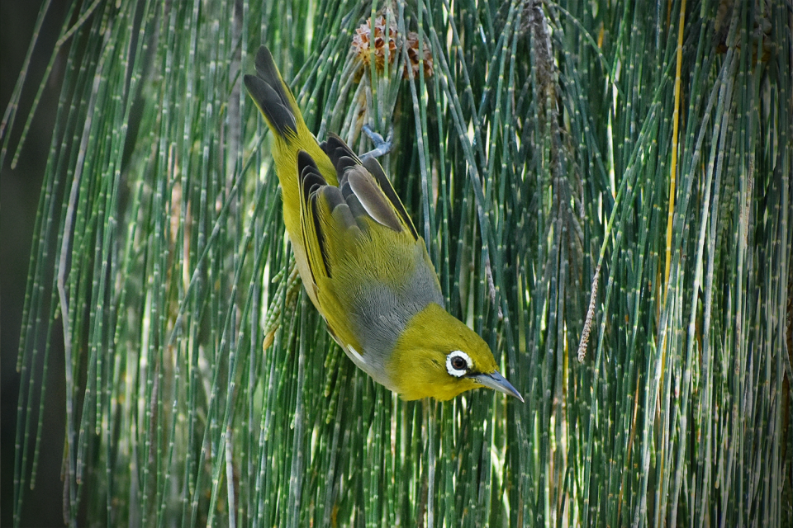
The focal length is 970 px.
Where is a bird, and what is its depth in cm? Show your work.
Location: (365, 258)
Endpoints: (256, 55), (452, 397)
Apparent span = √((452 − 256)² + (397 − 55)²) = 394 px
Actual span ≈ 10.0 cm
Depth = focal length × actual span ÷ apparent span = 970 × 10.0 ÷ 394 = 24.6 cm
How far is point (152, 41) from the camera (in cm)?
23.1
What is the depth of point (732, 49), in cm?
20.6
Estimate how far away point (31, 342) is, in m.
0.23
